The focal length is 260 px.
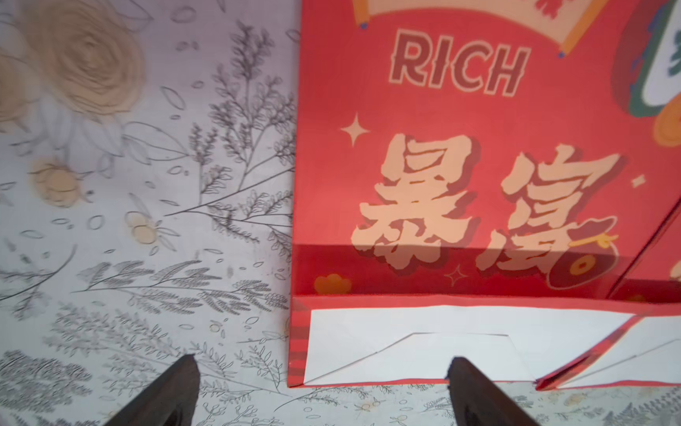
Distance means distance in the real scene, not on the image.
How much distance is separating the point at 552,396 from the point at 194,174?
1.116 ft

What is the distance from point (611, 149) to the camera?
134 mm

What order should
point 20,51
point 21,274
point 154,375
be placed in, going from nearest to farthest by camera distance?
point 20,51 < point 21,274 < point 154,375

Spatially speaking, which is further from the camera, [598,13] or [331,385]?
[331,385]

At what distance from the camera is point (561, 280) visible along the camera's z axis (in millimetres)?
173

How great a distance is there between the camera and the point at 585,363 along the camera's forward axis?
7.86 inches

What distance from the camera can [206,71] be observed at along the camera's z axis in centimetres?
9.8

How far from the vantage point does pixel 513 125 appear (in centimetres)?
12.3

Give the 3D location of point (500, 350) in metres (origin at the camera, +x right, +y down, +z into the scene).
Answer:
(0.110, 0.089, 0.184)

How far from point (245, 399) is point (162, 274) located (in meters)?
0.118

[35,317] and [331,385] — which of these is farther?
[331,385]

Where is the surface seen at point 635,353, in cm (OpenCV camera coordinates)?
(22.4, 10.0, 20.7)

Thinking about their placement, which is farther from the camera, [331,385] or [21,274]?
[331,385]

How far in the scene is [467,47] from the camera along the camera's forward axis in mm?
106

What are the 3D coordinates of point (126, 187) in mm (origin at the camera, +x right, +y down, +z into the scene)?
(-95, -11, 113)

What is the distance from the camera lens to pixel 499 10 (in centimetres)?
10.1

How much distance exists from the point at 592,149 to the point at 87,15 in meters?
0.215

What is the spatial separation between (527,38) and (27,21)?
0.179m

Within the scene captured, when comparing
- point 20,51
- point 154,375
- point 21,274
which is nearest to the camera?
point 20,51

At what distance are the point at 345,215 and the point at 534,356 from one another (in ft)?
0.579

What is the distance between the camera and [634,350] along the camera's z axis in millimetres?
204

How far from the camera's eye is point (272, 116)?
10.8cm

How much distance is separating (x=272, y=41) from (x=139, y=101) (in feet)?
0.182
